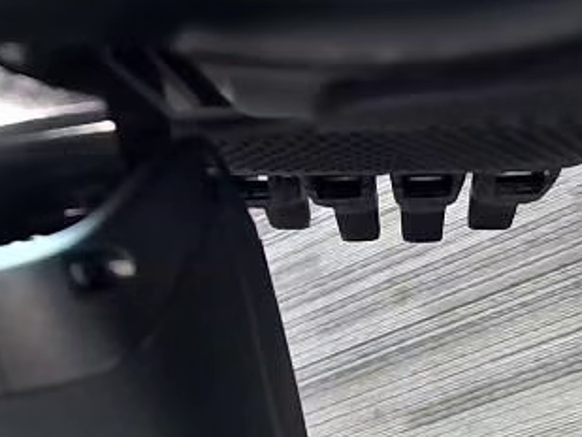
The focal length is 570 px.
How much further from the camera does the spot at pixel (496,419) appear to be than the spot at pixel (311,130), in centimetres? 48.0 centimeters.
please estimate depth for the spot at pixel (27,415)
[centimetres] 4.2 centimeters.
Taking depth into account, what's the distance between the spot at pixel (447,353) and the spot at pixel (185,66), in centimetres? 58.7 centimeters.
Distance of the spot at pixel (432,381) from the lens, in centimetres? 58.8 centimeters.
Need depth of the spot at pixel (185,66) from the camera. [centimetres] 5.5 centimeters.
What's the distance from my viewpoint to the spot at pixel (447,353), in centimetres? 59.1 centimeters.
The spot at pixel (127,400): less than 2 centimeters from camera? No.
